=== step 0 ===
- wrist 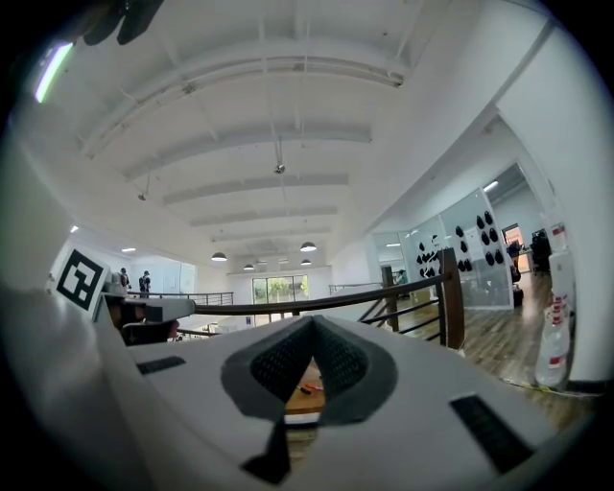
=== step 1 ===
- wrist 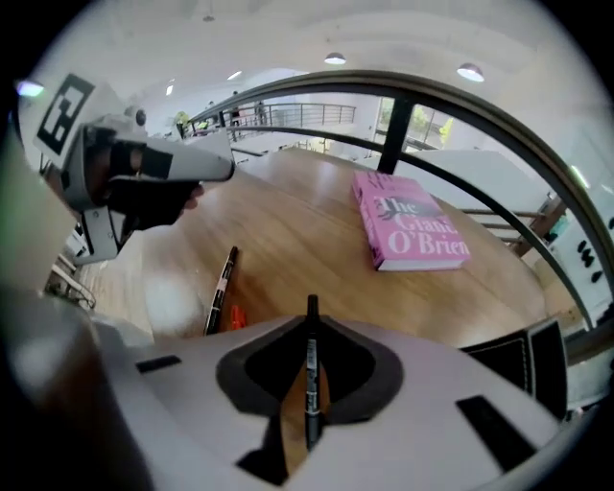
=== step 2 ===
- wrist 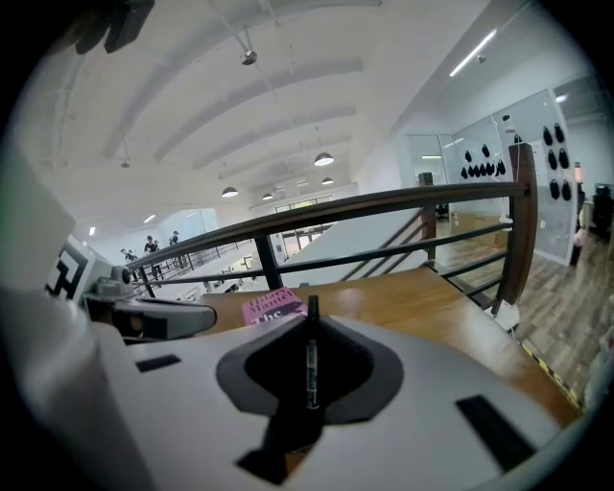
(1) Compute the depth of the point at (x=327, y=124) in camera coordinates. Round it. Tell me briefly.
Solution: Depth: 3.4 m.
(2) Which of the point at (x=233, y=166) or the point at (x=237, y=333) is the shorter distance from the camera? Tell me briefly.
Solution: The point at (x=237, y=333), by the look of it.
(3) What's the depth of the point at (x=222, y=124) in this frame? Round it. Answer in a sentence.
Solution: The point at (x=222, y=124) sits about 2.5 m away.
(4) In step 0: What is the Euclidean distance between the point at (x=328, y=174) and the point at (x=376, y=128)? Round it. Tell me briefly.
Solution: Just about 1.6 m.
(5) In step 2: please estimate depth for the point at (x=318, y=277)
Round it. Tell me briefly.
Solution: Close to 2.1 m.
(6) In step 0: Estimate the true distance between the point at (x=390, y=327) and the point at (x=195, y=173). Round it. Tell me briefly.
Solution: Around 5.3 m, point to point.
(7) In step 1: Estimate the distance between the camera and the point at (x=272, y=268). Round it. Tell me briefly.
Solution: Depth: 0.2 m.
